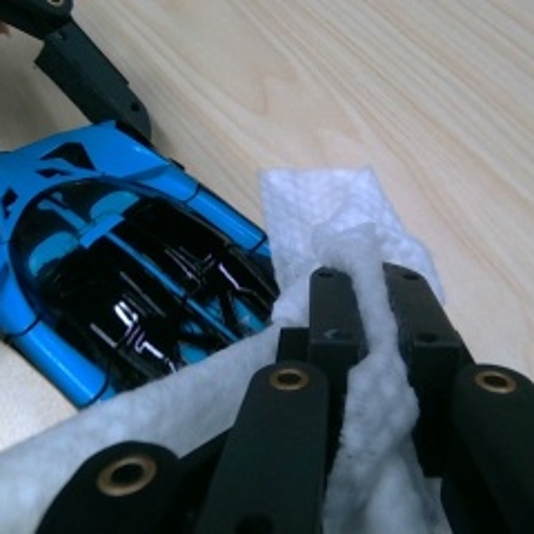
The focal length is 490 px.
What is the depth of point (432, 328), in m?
0.076
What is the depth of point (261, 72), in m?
0.199
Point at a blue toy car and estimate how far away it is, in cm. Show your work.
Pixel: (94, 256)
Edge pixels: (25, 355), (184, 172)
Apparent size = √((184 − 25)² + (355 − 172)²) = 242 px
True size ≈ 6.3 cm
Depth = focal length × true size ÷ apparent size = 490 × 6.3 ÷ 242 = 12.8 cm
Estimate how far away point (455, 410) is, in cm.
6.7
